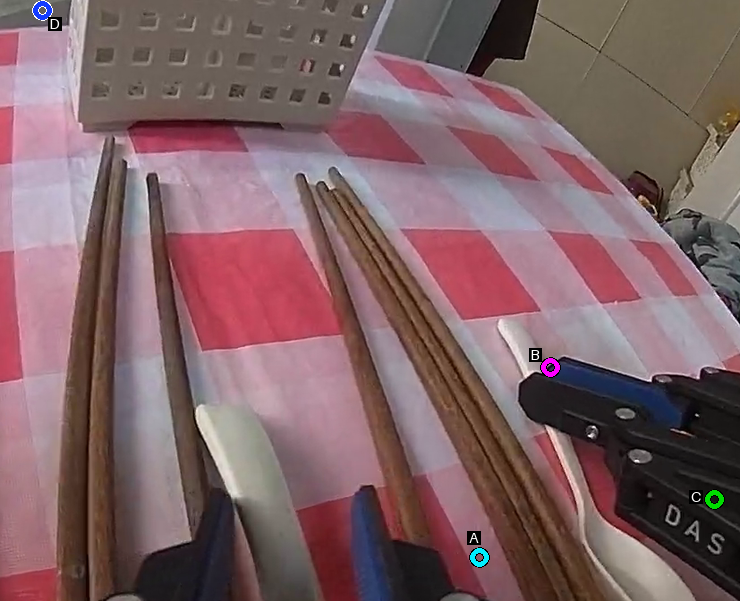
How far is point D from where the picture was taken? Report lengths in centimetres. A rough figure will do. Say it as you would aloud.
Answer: Forty-seven centimetres
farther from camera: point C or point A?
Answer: Point A
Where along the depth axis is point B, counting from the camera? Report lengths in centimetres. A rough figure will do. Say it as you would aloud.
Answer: Twenty-two centimetres
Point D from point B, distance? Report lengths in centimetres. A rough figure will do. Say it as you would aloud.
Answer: Sixty-one centimetres
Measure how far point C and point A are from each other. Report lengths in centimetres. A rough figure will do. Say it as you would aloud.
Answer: Eight centimetres
